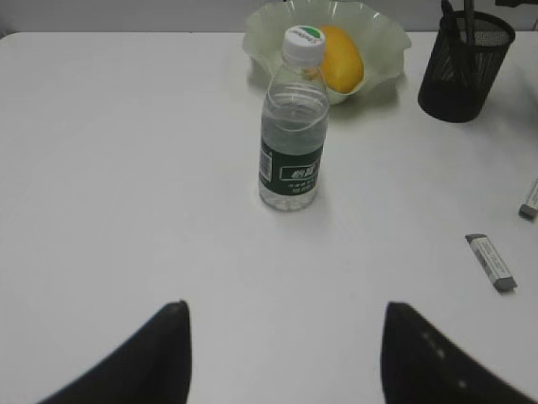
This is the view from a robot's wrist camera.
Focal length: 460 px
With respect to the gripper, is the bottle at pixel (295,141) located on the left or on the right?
Right.
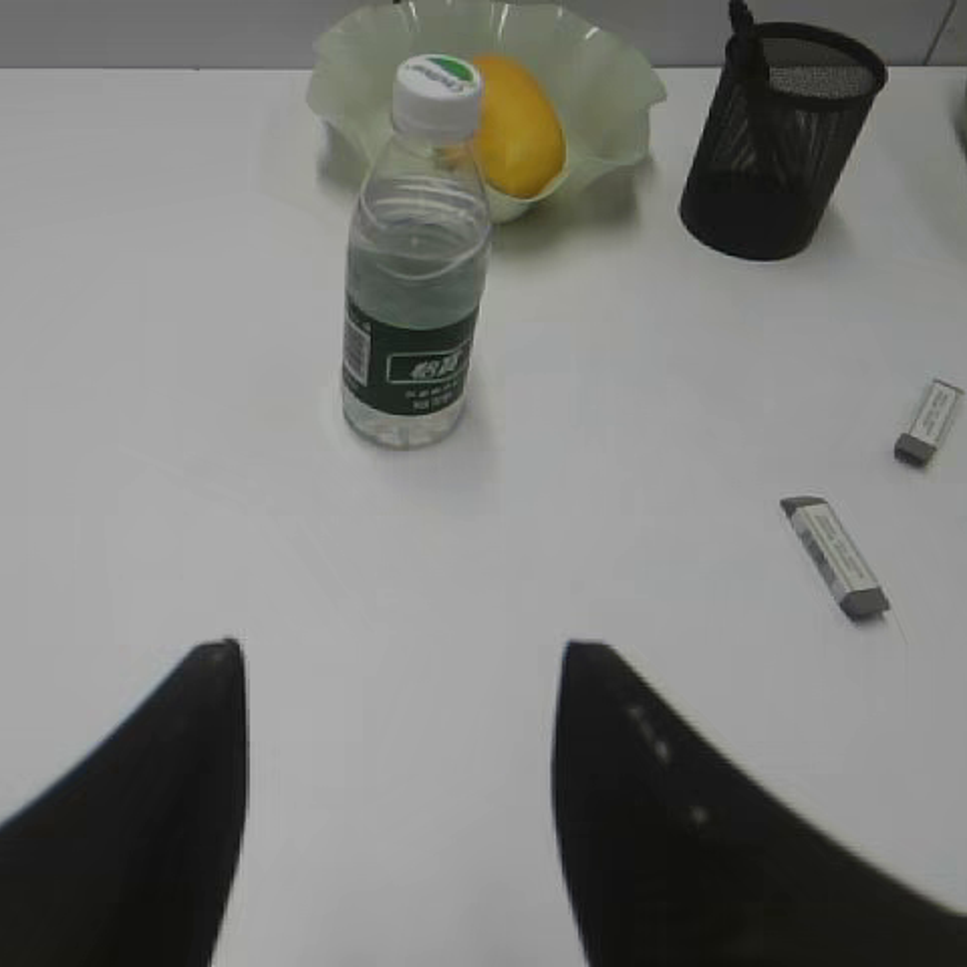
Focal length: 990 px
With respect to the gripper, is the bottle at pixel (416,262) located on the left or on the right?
Right.
